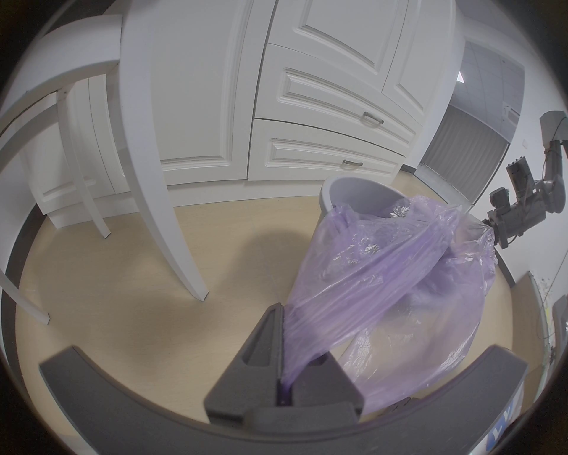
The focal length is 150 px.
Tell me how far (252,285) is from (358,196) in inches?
10.83

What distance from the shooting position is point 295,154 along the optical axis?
1.428 ft

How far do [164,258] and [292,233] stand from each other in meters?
0.348

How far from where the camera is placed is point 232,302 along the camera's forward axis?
281 mm

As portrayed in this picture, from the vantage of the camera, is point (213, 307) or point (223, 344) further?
point (213, 307)

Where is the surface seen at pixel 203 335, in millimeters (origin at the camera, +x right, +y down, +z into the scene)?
(-145, 195, 221)

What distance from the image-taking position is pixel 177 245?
15.4cm

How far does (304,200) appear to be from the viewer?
57.9 cm

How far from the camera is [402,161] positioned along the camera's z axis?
2.093ft

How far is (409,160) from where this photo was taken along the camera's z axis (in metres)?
1.533

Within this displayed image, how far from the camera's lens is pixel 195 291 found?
0.745 feet

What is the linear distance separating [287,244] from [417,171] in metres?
2.554

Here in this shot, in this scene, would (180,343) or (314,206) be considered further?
(314,206)

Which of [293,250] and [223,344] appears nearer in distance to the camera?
[223,344]

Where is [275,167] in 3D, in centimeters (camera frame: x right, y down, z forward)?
(-2.4, -18.4, 44.6)

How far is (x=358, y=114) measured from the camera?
1.277ft

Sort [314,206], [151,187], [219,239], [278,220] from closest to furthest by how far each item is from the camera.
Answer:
[151,187] < [219,239] < [278,220] < [314,206]

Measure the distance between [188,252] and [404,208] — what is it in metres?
0.330

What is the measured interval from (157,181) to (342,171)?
1.928ft

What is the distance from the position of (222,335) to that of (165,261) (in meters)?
0.214

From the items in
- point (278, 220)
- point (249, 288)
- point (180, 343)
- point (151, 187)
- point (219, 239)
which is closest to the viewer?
point (151, 187)

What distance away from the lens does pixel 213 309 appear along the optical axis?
0.852 ft

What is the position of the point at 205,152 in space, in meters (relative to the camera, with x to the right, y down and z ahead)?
(-0.198, -0.189, 0.338)
